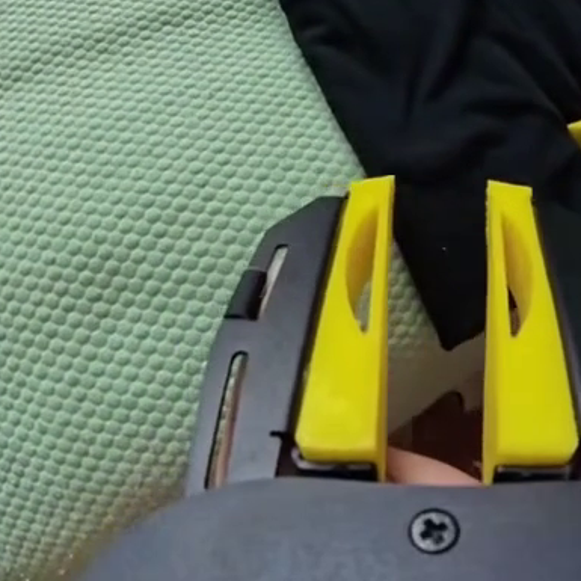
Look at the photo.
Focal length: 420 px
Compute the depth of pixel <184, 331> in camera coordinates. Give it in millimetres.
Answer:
about 210 millimetres
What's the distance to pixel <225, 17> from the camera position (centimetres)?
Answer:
about 24 centimetres
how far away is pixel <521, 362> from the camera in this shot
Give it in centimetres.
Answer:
about 7 centimetres
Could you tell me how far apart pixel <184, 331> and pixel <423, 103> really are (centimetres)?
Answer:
about 18 centimetres
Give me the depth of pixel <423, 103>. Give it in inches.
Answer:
about 9 inches
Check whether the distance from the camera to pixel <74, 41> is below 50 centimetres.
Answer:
yep
